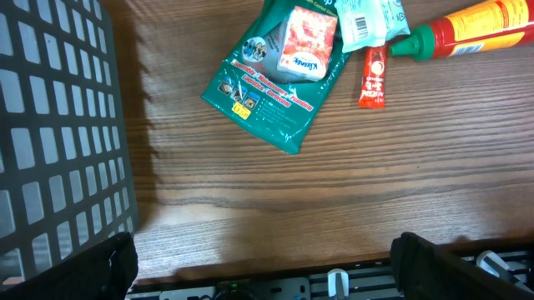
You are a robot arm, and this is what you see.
### Of the green lid or the green package, which would a right-moving sweep hit last?
the green lid

### As the wrist camera sees it, which direction, right or left, takes the gripper away from contact with the green lid?
left

### If each object's y is its pixel distance from the top edge of the image, which is nearer zero, the green package or the green lid?
the green lid

### Reading the photo as a north-up map, which of the green package or the green lid would you reach first when walking in from its southern edge?
the green package

